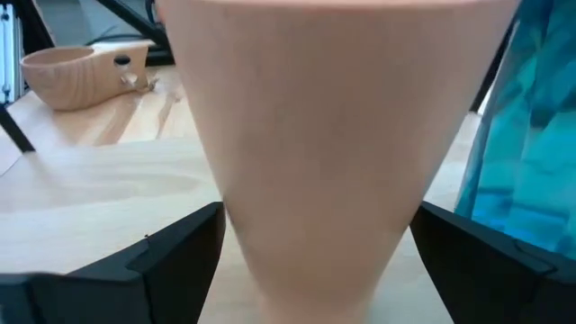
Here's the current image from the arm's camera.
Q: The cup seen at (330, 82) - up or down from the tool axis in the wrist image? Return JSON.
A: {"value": "up"}
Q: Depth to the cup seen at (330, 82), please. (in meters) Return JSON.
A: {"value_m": 0.049}
